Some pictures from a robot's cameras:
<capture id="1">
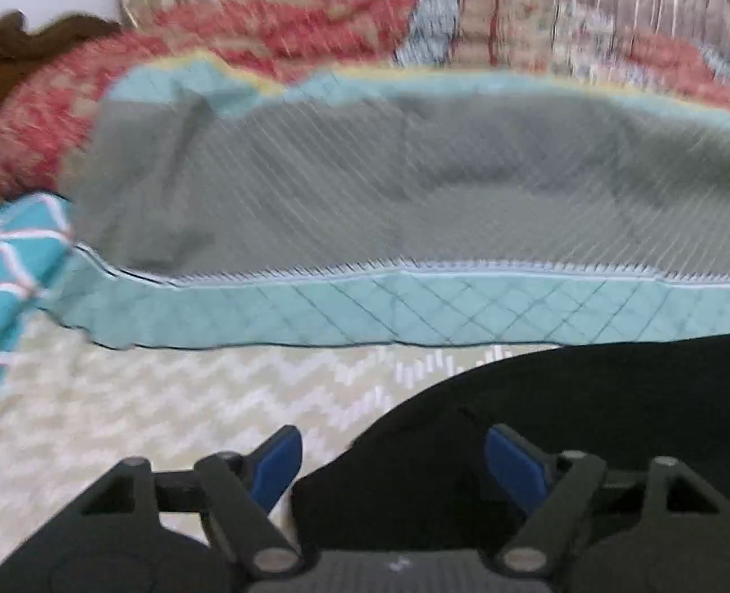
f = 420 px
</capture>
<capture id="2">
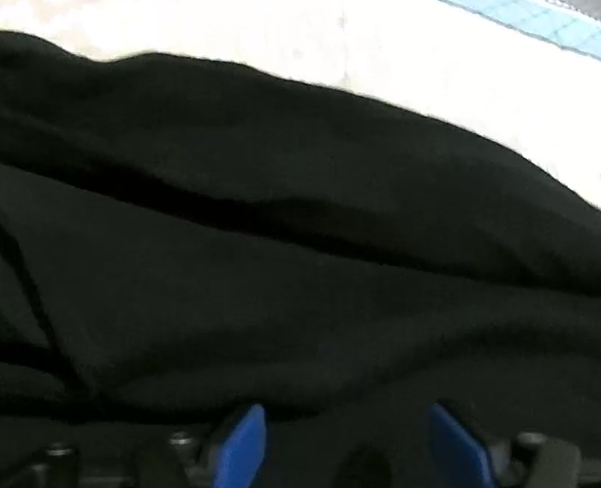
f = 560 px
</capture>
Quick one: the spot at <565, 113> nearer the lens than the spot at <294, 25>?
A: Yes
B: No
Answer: B
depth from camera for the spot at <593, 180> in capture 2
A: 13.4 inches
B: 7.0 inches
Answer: A
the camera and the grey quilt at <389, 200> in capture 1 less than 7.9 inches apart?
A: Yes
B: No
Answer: B
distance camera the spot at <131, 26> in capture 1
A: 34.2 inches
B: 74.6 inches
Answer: A
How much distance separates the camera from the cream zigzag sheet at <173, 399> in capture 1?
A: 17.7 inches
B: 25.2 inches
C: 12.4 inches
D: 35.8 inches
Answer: C
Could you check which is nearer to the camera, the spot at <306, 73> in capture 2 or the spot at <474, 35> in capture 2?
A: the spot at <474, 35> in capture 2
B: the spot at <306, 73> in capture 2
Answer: B
